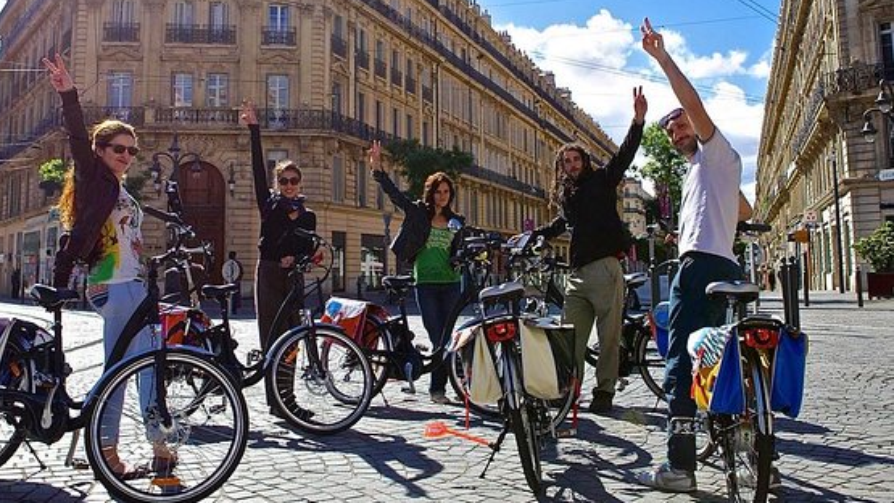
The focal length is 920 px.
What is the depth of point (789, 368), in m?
3.627
